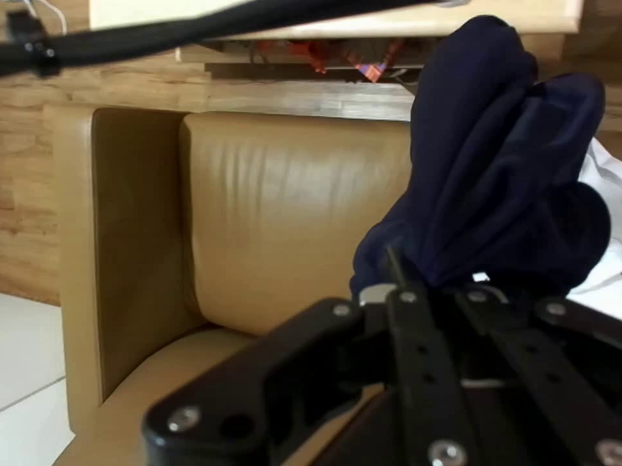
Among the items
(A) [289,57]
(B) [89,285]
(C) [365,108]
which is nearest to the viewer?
(B) [89,285]

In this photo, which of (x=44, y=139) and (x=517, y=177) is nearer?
(x=517, y=177)

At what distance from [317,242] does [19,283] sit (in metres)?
1.625

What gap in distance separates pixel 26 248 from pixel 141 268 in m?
1.251

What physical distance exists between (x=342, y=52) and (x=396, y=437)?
1177mm

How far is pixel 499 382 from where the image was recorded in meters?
0.098

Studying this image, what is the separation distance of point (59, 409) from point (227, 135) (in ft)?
2.768

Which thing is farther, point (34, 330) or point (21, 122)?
point (21, 122)

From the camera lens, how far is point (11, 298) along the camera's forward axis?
196.1cm

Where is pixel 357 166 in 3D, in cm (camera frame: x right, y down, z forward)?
(9.7, -13.8, 97.4)

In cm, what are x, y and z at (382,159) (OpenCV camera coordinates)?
(14.5, -14.8, 95.3)

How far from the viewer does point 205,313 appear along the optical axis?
3.988ft

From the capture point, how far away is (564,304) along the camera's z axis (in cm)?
12.0

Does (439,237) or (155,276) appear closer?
(439,237)

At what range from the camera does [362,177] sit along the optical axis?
97.3cm

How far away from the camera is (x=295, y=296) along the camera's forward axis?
108.9 centimetres

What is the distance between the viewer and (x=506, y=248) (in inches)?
5.73

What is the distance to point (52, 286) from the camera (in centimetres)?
199.8

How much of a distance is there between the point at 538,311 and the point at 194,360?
106.2 centimetres

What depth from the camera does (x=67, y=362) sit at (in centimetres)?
100.8

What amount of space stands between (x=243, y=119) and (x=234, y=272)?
35.9cm

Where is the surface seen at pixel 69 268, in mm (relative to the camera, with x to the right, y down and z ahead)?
(-476, 71, 964)

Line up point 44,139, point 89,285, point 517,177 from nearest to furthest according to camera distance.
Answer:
point 517,177, point 89,285, point 44,139
